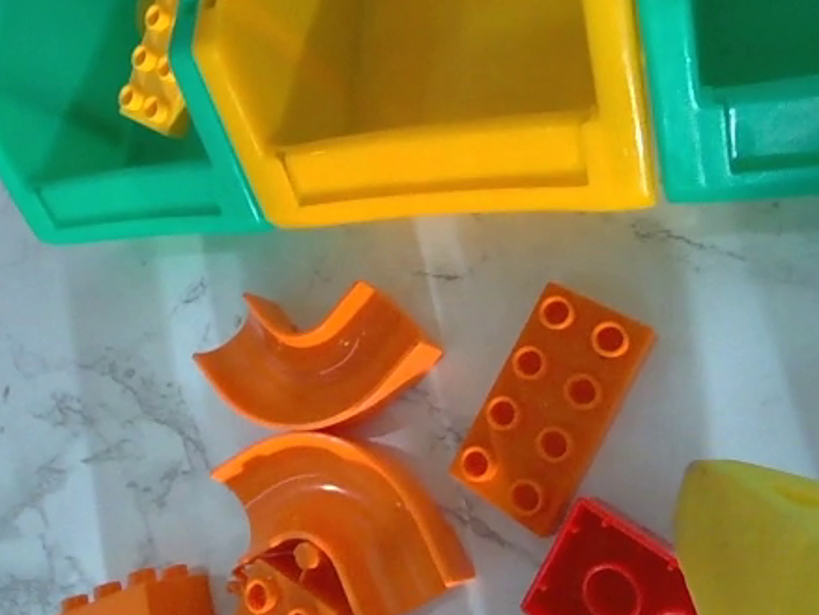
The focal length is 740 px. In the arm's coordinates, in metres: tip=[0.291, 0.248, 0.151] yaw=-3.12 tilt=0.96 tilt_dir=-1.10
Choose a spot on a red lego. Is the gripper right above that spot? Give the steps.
Red lego: at (606, 593)
Going straight down, the gripper lands at: (560, 510)
Gap right in the picture ~ 0.008 m
Gap up in the picture ~ -0.018 m
Picture right, in the arm's axes = (cos(yaw), sin(yaw)) = (cos(-3.12), sin(-3.12)) = (-1.000, -0.022)
Picture up, in the arm's axes = (-sin(yaw), cos(yaw)) = (0.022, -1.000)
Move = gap right * picture right + gap up * picture up = 0.008 * (-1.000, -0.022) + (-0.018) * (0.022, -1.000) = (-0.008, 0.018) m
New position = tip + move = (0.291, 0.248) + (-0.008, 0.018) = (0.283, 0.266) m
Distance to move = sqrt((-0.008)**2 + 0.018**2) = 0.01970 m
Lined up (within 0.02 m)? 0.01970 < 0.02, so yes
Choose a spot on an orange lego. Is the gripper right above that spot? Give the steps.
Orange lego: at (558, 393)
Going straight down, the gripper lands at: (560, 510)
Gap right in the picture ~ 0.001 m
Gap up in the picture ~ 0.030 m
Picture right, in the arm's axes = (cos(yaw), sin(yaw)) = (cos(-3.12), sin(-3.12)) = (-1.000, -0.022)
Picture up, in the arm's axes = (-sin(yaw), cos(yaw)) = (0.022, -1.000)
Move = gap right * picture right + gap up * picture up = 0.001 * (-1.000, -0.022) + 0.030 * (0.022, -1.000) = (0.000, -0.030) m
New position = tip + move = (0.291, 0.248) + (0.000, -0.030) = (0.291, 0.218) m
Distance to move = sqrt(0.000**2 + (-0.030)**2) = 0.030 m
Lined up (within 0.02 m)? 0.030 >= 0.02, so no
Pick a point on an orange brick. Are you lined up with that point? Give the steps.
Orange brick: at (163, 612)
Going straight down, the gripper lands at: (560, 510)
Gap right in the picture ~ -0.127 m
Gap up in the picture ~ -0.029 m
Picture right, in the arm's axes = (cos(yaw), sin(yaw)) = (cos(-3.12), sin(-3.12)) = (-1.000, -0.022)
Picture up, in the arm's axes = (-sin(yaw), cos(yaw)) = (0.022, -1.000)
Move = gap right * picture right + gap up * picture up = -0.127 * (-1.000, -0.022) + (-0.029) * (0.022, -1.000) = (0.126, 0.032) m
New position = tip + move = (0.291, 0.248) + (0.126, 0.032) = (0.417, 0.280) m
Distance to move = sqrt(0.126**2 + 0.032**2) = 0.130 m
Lined up (within 0.02 m)? 0.130 >= 0.02, so no
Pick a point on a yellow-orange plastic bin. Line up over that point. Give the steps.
Yellow-orange plastic bin: at (416, 42)
Going straight down, the gripper lands at: (560, 510)
Gap right in the picture ~ -0.036 m
Gap up in the picture ~ 0.161 m
Picture right, in the arm's axes = (cos(yaw), sin(yaw)) = (cos(-3.12), sin(-3.12)) = (-1.000, -0.022)
Picture up, in the arm's axes = (-sin(yaw), cos(yaw)) = (0.022, -1.000)
Move = gap right * picture right + gap up * picture up = -0.036 * (-1.000, -0.022) + 0.161 * (0.022, -1.000) = (0.040, -0.160) m
New position = tip + move = (0.291, 0.248) + (0.040, -0.160) = (0.331, 0.088) m
Distance to move = sqrt(0.040**2 + (-0.160)**2) = 0.165 m
Lined up before moving (within 0.02 m)? 0.165 >= 0.02, so no
